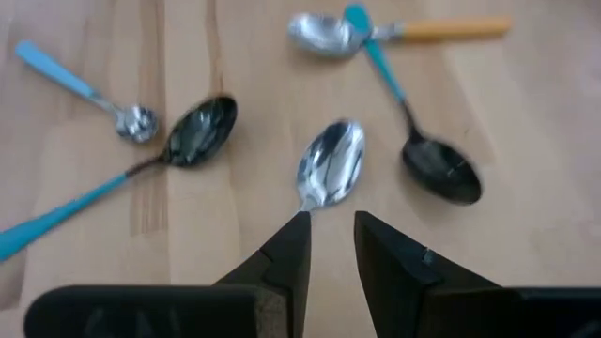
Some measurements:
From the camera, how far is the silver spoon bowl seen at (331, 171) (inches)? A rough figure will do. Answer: 8 inches
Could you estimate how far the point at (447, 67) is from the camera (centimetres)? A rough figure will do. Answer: 25 centimetres
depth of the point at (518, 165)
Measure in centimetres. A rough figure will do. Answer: 22 centimetres
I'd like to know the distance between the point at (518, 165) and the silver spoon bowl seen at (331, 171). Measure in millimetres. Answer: 137 millimetres
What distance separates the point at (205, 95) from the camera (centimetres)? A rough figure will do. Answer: 25 centimetres
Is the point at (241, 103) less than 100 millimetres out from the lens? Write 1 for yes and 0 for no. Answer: 0
